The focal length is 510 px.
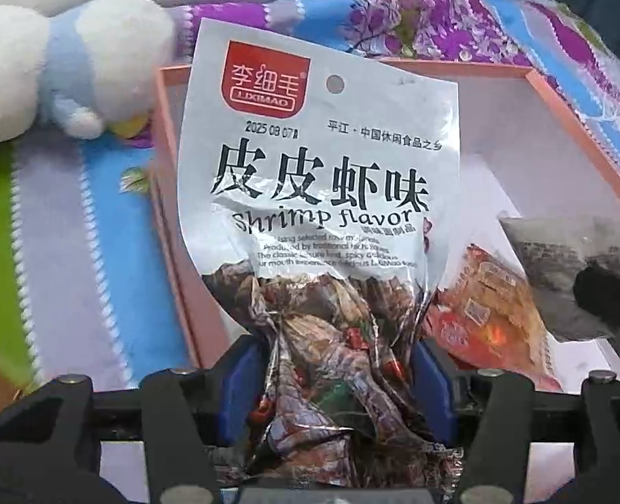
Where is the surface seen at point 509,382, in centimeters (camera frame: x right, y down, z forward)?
(4.0, 2.7, 9.6)

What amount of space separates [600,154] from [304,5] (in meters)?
0.322

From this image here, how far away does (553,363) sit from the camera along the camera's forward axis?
36.5 centimetres

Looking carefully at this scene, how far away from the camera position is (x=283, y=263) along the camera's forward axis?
15.6 cm

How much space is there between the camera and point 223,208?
0.528 ft

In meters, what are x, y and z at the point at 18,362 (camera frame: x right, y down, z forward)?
(-0.187, 0.072, 0.283)

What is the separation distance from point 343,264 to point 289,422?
0.053m

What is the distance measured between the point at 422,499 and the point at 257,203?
11.7 cm

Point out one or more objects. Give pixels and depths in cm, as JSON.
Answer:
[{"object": "orange-red snack packet", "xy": [487, 312], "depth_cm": 35.7}, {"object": "silver shrimp-flavour snack bag", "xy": [319, 183], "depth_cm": 16.8}, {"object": "pink-rimmed white box", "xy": [578, 128], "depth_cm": 37.9}]

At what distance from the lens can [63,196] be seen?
35.5cm

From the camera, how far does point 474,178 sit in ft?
1.561

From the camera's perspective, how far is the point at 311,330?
5.76 inches

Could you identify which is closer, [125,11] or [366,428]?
[366,428]

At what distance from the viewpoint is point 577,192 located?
39.7 cm

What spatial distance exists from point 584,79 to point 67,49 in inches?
28.02

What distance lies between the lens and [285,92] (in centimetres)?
16.8

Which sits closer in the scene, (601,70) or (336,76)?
(336,76)

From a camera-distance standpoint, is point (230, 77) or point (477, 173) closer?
point (230, 77)
